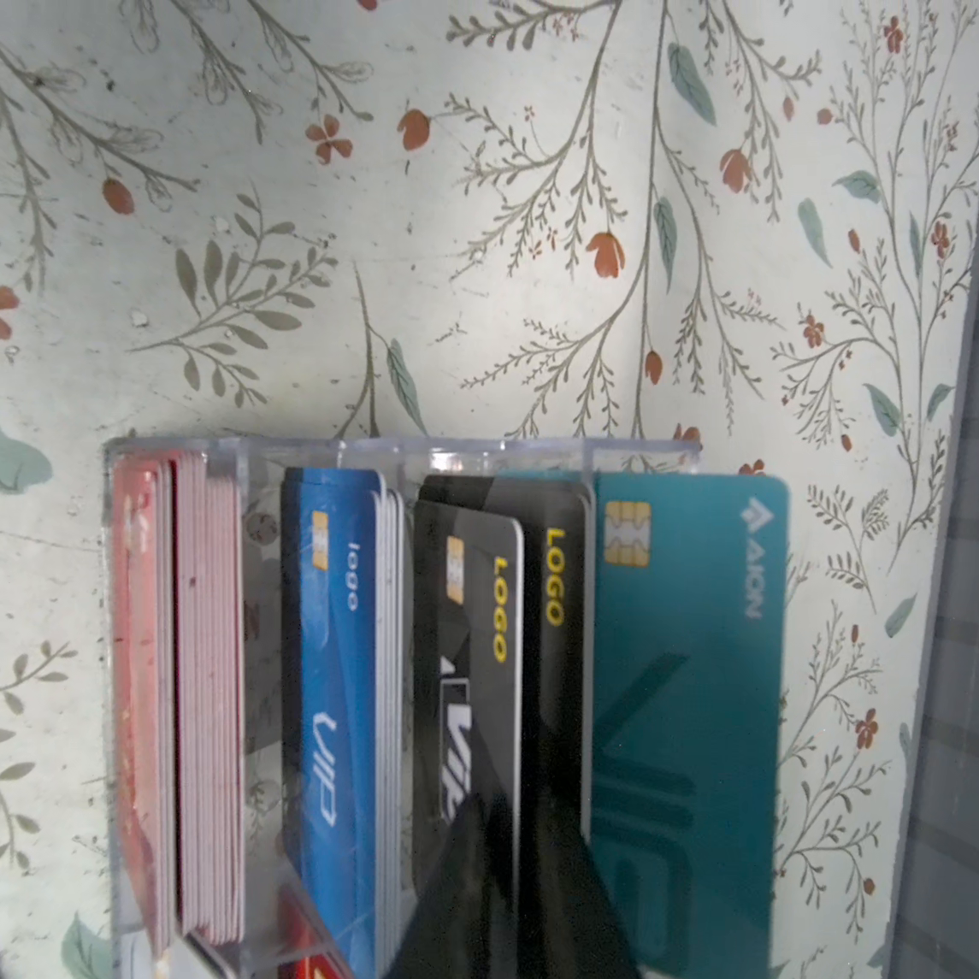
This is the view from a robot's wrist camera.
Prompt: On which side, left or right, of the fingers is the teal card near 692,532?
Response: Right

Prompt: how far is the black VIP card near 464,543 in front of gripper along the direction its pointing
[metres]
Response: 0.024 metres

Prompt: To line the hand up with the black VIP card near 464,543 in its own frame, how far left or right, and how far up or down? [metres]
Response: 0.008 metres left, then 0.037 metres up

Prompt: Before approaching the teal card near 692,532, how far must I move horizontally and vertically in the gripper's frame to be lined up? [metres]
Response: 0.032 metres right, then 0.037 metres up

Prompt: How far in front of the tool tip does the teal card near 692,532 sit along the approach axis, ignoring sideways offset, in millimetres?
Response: 27 millimetres

